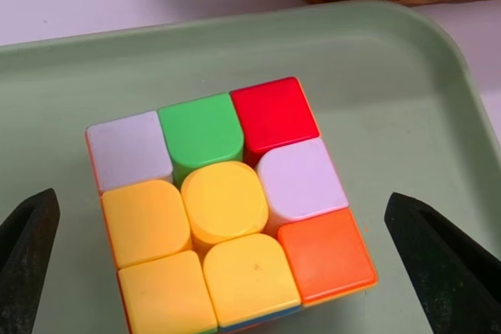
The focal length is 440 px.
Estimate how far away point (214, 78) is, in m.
0.177
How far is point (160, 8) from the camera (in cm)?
19.2
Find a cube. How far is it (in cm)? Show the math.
Location: (224, 216)
Opposite edges: (187, 213), (263, 189)
Apparent size = sqrt((263 - 187)^2 + (213 - 189)^2) = 80 px
Actual size ≈ 1.9 cm
Depth = focal length * actual size / apparent size = 440 * 1.9 / 80 = 10.4 cm
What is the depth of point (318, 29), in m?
0.179
